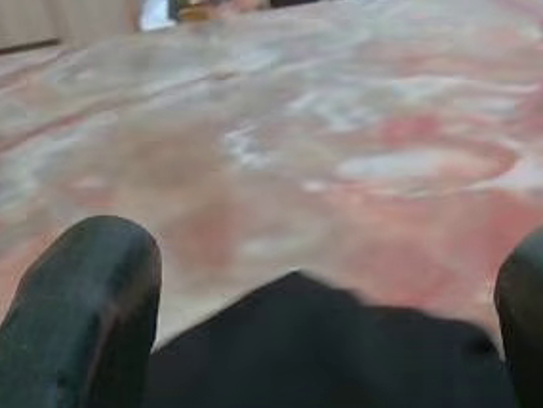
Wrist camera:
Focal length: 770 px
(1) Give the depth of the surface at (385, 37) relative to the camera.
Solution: 63.7 centimetres
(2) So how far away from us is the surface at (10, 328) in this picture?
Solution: 7.3 centimetres
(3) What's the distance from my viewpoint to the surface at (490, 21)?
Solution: 62.8 centimetres
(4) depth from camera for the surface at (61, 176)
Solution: 48.7 centimetres
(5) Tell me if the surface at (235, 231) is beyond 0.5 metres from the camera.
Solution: no
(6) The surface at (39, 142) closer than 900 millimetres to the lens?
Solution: yes
